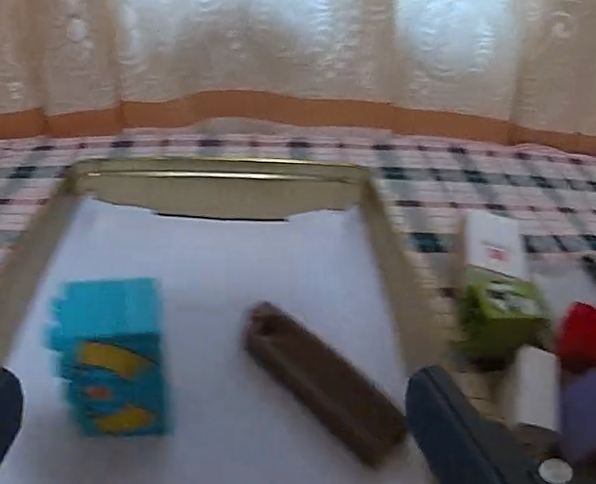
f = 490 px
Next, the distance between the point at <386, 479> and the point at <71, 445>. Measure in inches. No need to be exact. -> Approximately 5 in.
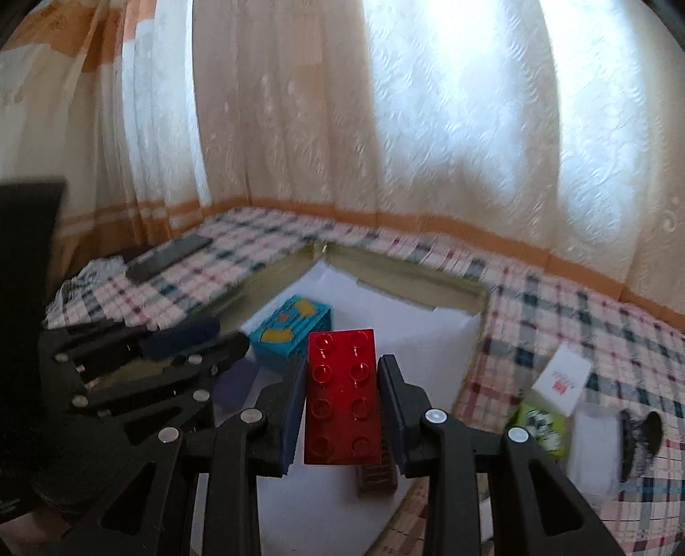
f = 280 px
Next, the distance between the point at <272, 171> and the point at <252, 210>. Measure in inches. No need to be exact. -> Approximately 4 in.
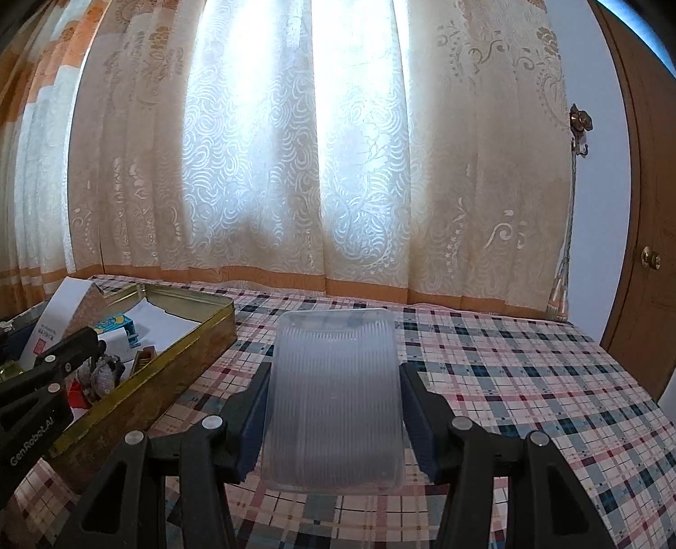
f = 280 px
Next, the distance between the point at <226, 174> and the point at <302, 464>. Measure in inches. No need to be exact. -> Approximately 20 in.
